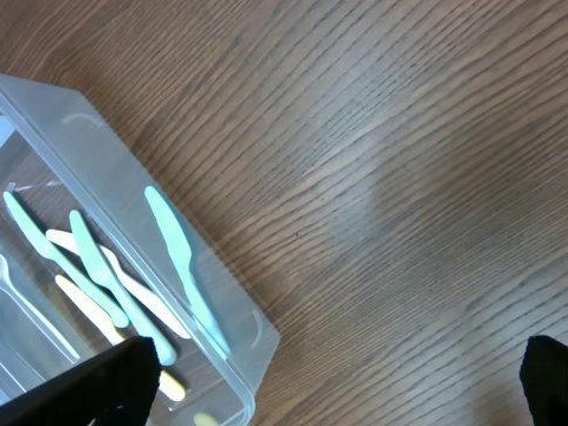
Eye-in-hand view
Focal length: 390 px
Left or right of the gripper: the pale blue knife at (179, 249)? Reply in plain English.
Left, no doubt.
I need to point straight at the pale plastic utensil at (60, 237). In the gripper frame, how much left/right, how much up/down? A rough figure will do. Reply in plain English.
It's 27 cm left and 10 cm down in the gripper's frame.
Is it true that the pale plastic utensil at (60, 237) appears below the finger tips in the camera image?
No.
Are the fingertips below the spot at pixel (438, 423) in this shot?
No.
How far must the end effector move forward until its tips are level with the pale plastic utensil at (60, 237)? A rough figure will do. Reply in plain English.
Around 25 cm to go.
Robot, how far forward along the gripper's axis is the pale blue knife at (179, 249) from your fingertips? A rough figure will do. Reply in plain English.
Approximately 22 cm.
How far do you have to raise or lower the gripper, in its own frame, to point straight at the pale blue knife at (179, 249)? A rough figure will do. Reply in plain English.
The gripper's vertical error to the pale blue knife at (179, 249), expressed in its own frame, is 10 cm down.
